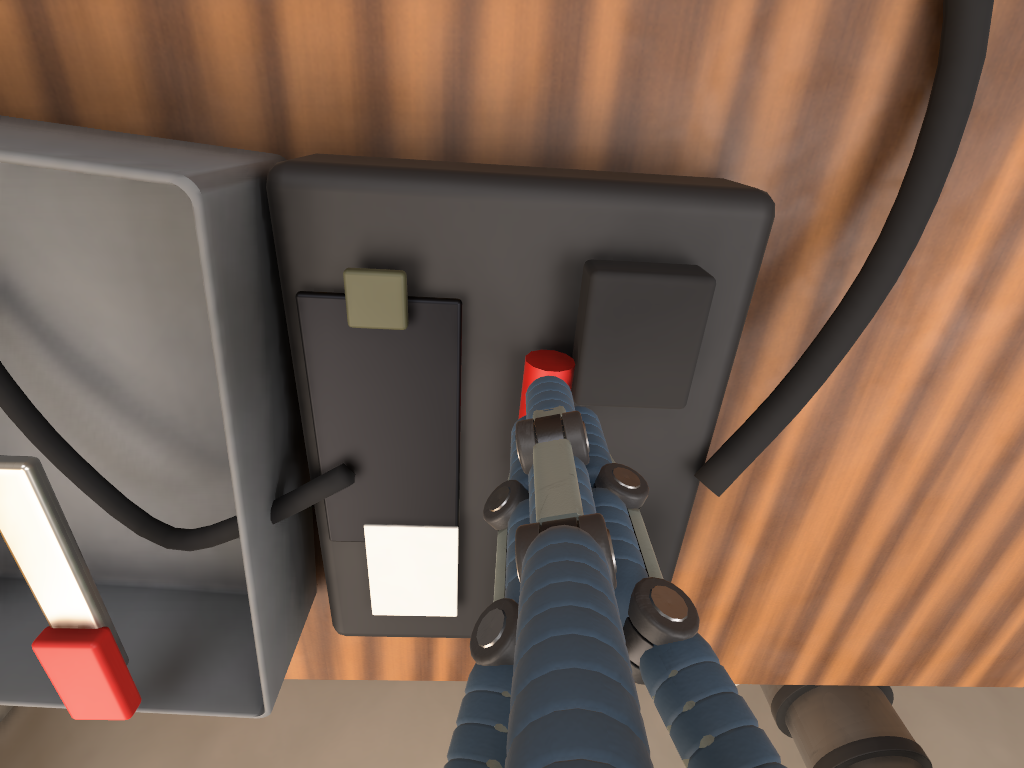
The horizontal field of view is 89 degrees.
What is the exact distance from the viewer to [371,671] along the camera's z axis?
42.7 centimetres

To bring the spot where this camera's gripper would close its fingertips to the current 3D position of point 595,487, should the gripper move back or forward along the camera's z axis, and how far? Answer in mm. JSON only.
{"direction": "back", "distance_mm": 27}

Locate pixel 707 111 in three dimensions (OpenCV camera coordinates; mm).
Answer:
(91, -127, 242)

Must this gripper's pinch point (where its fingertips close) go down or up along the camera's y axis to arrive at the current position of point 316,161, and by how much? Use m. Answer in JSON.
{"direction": "up", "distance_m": 0.105}

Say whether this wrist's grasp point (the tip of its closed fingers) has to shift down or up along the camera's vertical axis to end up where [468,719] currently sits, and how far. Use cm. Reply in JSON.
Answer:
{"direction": "down", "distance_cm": 5.0}

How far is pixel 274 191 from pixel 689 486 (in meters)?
0.24

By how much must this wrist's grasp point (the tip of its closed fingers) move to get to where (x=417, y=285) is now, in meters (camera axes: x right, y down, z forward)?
(-0.055, -0.058, 0.046)

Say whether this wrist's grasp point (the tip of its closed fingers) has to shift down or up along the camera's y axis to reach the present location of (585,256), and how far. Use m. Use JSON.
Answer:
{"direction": "up", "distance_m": 0.070}

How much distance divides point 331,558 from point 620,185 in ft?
0.81

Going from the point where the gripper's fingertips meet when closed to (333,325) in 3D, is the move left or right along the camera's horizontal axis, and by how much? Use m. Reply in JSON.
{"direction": "left", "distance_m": 0.091}

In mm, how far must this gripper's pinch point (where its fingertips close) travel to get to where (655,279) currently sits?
74

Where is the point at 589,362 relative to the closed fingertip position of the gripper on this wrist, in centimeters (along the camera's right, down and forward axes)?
(1.8, -2.5, 4.0)

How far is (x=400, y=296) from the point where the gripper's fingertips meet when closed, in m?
0.09

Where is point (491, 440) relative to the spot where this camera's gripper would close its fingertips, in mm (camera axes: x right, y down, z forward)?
(-25, 12, 83)

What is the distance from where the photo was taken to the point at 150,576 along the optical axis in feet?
1.20

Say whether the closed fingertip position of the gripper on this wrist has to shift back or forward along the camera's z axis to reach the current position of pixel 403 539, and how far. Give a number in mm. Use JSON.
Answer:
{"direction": "forward", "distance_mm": 103}

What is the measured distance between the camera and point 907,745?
0.64m

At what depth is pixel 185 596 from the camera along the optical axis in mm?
363

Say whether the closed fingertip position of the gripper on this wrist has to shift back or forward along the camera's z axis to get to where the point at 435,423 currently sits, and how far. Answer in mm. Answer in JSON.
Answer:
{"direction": "forward", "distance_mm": 72}
